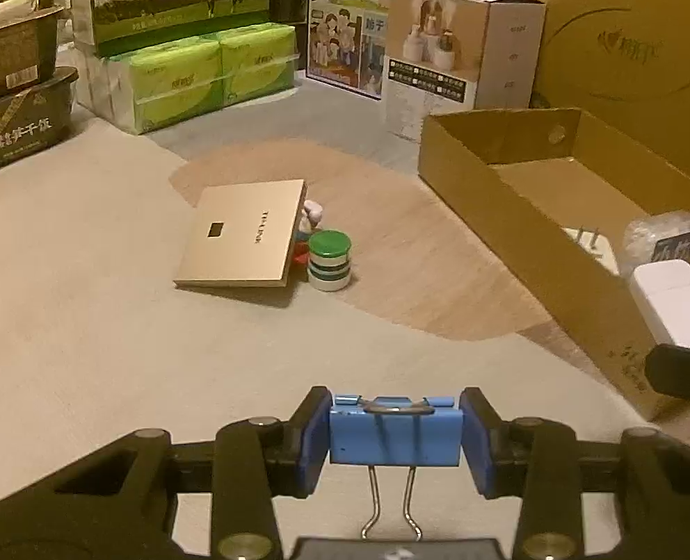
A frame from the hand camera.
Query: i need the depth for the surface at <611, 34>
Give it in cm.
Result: 47.7 cm
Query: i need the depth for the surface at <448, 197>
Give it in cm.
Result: 46.1 cm
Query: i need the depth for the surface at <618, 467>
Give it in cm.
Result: 8.2 cm
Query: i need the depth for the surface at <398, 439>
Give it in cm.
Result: 13.0 cm
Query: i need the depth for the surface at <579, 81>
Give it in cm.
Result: 53.3 cm
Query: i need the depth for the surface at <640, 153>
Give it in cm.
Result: 46.4 cm
